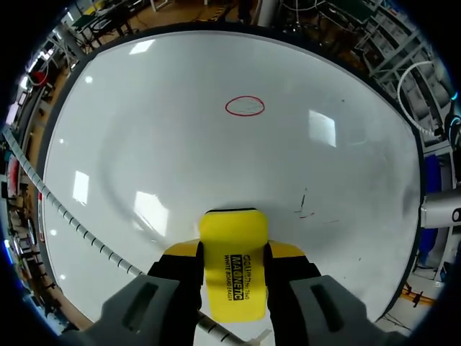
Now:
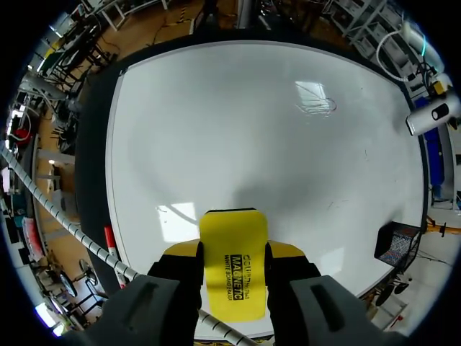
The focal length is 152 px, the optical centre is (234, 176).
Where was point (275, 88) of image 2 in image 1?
[170, 80]
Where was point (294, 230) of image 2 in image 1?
[127, 259]
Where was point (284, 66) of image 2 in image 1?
[205, 55]
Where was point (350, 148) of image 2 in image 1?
[260, 186]
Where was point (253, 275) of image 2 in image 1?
moved
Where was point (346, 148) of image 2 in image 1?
[250, 184]
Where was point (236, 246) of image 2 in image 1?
moved
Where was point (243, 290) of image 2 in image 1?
moved
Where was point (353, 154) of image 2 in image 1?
[263, 198]
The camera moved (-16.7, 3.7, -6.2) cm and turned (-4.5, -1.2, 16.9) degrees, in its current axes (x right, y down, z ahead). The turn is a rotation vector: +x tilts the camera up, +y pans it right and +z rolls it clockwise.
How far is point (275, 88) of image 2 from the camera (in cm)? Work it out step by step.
In image 1: (170, 80)
Lens distortion: too large to triangulate
Depth ≈ 19.8 cm
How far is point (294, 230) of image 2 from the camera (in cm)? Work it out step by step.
In image 1: (127, 259)
Lens distortion: too large to triangulate
Depth ≈ 18.8 cm
